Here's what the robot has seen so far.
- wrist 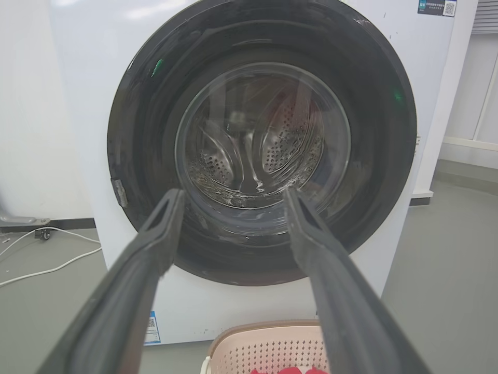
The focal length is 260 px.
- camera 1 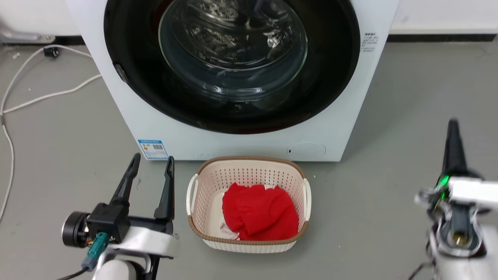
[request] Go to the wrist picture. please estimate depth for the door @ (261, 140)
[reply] I'd estimate 480 mm.
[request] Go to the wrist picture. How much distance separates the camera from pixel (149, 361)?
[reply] 587 mm, roughly.
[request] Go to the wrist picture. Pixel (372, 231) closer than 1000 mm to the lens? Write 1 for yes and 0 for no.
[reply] 1
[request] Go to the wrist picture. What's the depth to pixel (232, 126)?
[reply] It's roughly 454 mm from the lens.
